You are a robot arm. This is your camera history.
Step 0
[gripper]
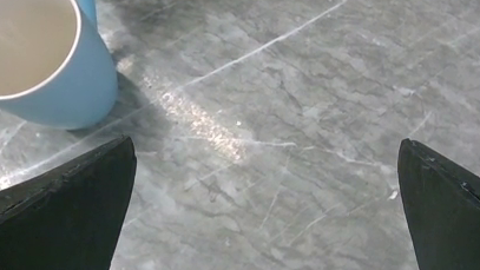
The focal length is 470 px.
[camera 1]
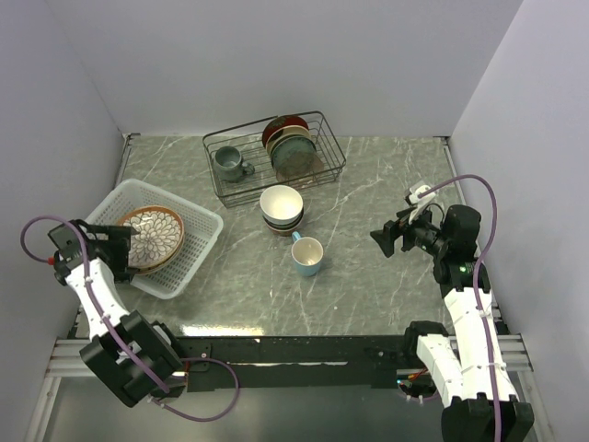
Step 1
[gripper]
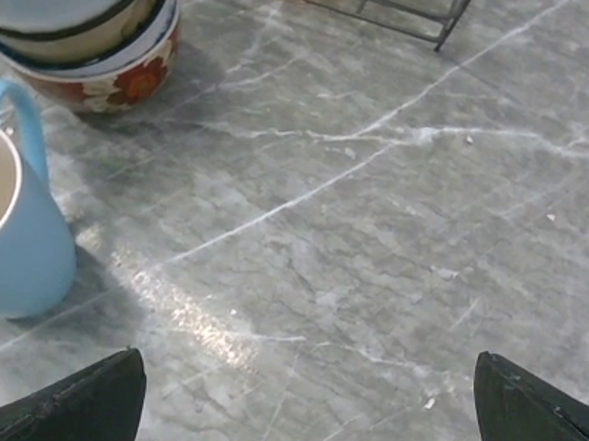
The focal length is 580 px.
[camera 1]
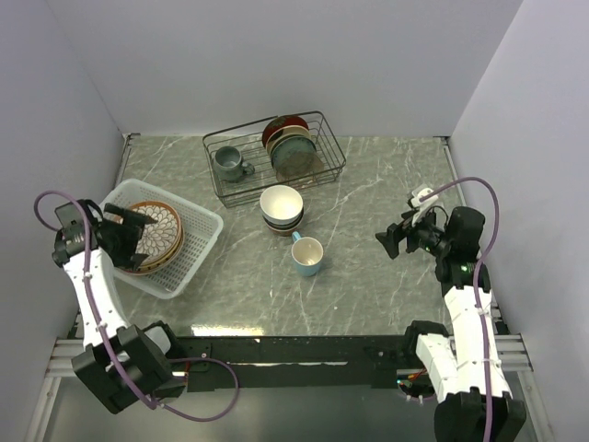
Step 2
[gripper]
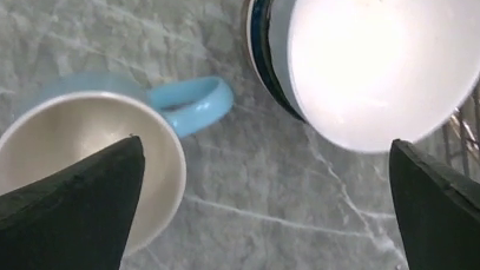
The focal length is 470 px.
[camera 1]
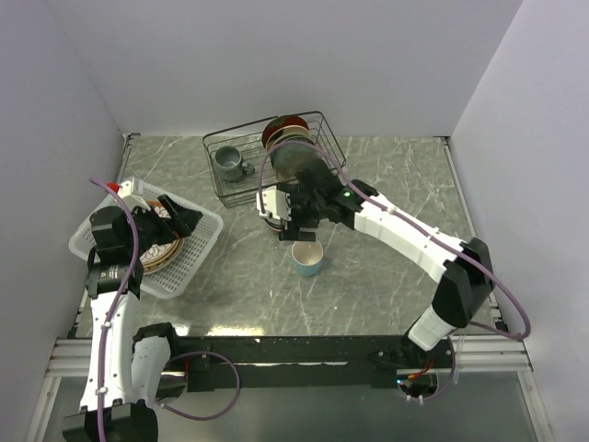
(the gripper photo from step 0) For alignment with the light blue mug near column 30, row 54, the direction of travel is left.
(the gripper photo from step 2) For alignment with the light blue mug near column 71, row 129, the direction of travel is left.
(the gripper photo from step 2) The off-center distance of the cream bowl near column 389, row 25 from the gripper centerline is 6 centimeters to the right.
